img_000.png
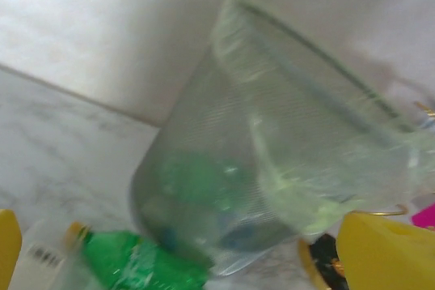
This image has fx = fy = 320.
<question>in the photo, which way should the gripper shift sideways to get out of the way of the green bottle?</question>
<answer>right</answer>
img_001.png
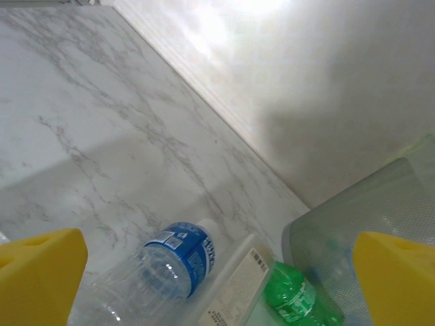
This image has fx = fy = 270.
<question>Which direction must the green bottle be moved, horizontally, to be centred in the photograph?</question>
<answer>left</answer>
